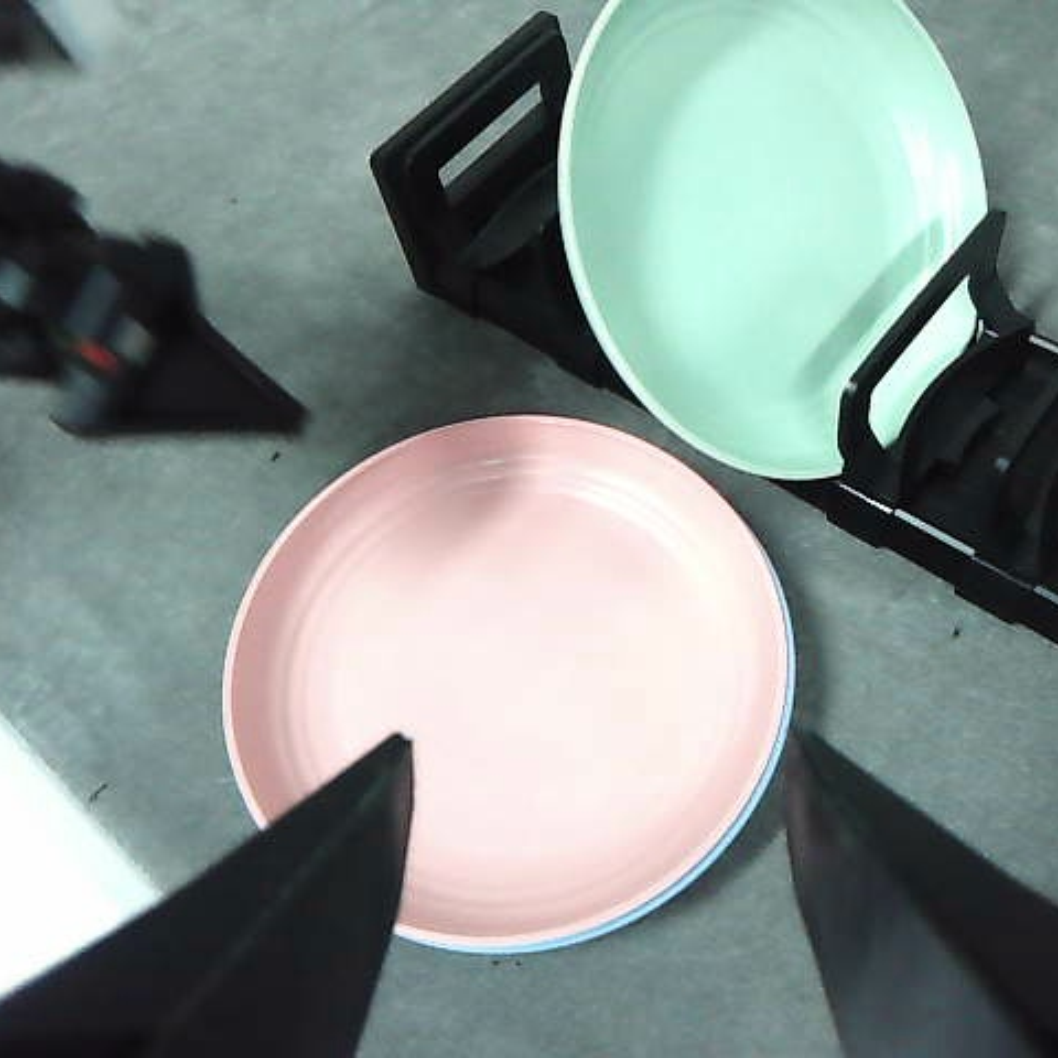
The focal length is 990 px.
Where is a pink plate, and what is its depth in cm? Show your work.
Pixel: (512, 673)
Edge pixels: (301, 511), (728, 845)
Size in pixels = √((728 − 301)² + (845 − 511)²) = 542 px
Real size ≈ 20.2 cm
Distance = focal length × real size / size in pixels = 990 × 20.2 / 542 = 36.9 cm
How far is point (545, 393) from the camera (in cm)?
45.4
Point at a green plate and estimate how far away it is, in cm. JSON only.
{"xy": [763, 210], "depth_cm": 39.0}
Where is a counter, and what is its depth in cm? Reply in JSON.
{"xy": [159, 508], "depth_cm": 44.7}
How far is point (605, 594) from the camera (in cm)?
39.3
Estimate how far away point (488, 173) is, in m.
0.467
